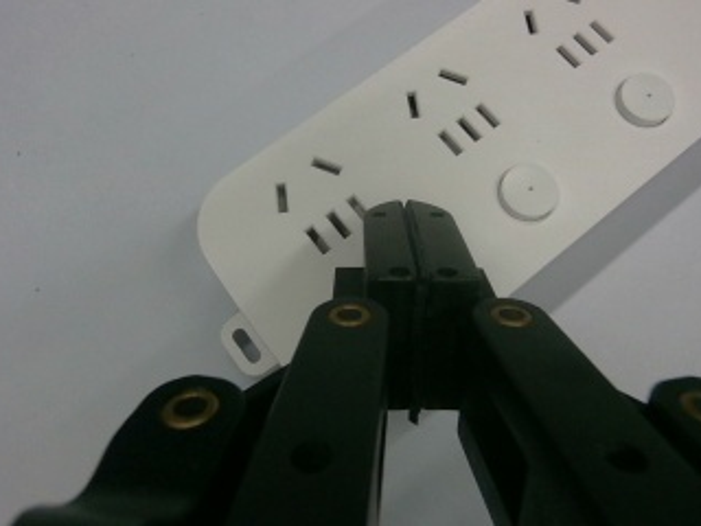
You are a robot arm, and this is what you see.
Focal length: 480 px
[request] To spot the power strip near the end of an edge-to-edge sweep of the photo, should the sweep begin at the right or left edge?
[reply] left
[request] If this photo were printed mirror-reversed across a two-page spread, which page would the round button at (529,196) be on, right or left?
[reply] left
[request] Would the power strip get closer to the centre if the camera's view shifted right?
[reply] yes
